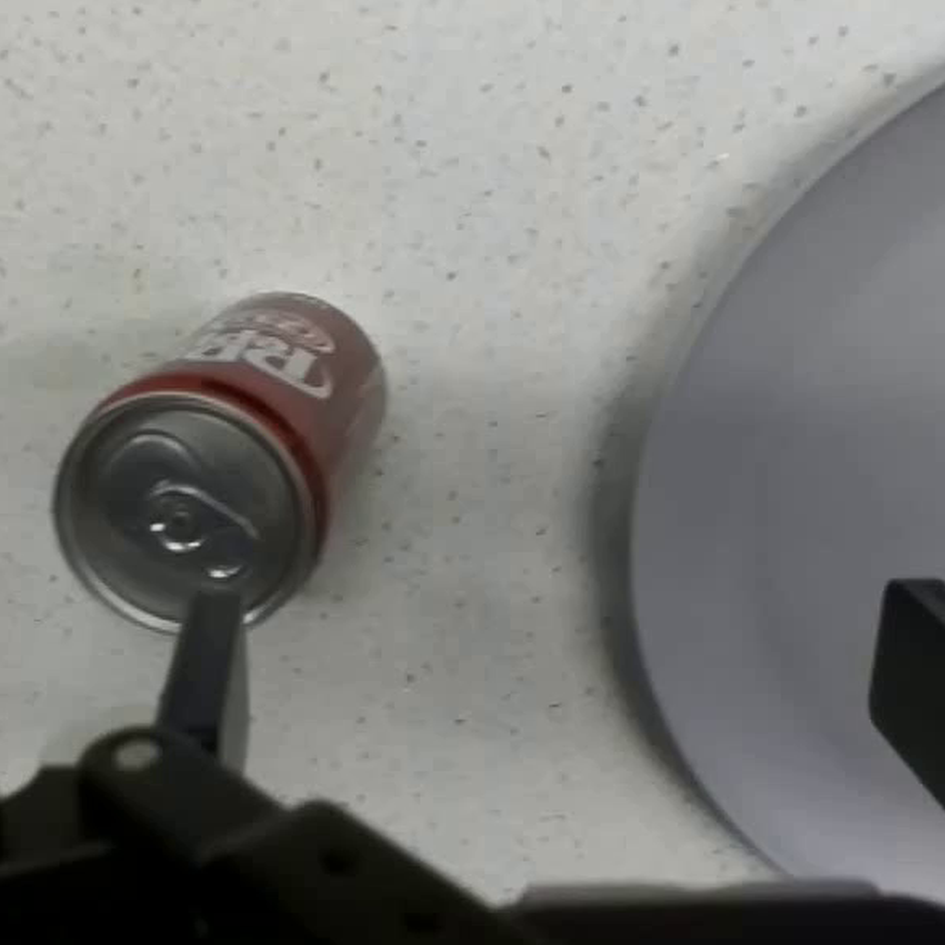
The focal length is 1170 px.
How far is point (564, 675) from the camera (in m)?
0.35
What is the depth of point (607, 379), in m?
0.32
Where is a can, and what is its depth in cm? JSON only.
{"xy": [205, 470], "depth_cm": 23.1}
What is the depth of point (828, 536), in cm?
31.6
